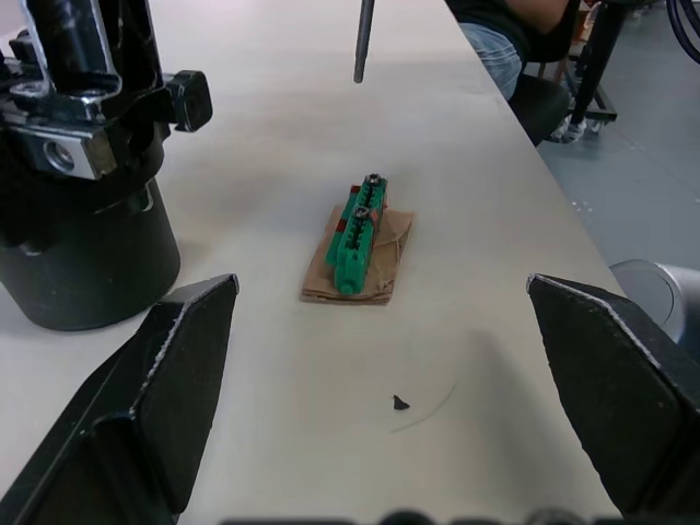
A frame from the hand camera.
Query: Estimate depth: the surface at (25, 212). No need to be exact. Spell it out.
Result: Nine centimetres.
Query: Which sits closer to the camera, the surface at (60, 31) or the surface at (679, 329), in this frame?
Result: The surface at (60, 31).
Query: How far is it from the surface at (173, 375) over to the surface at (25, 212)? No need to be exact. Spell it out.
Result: Five centimetres.
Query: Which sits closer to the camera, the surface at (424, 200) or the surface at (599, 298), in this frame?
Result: The surface at (599, 298).
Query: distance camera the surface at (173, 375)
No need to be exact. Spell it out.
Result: Seven centimetres.
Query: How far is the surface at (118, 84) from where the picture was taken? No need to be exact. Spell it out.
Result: Nine centimetres.
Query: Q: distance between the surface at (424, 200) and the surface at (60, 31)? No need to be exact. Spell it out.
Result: Thirteen centimetres.
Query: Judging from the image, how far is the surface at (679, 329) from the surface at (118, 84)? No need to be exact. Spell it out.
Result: Thirty-two centimetres.
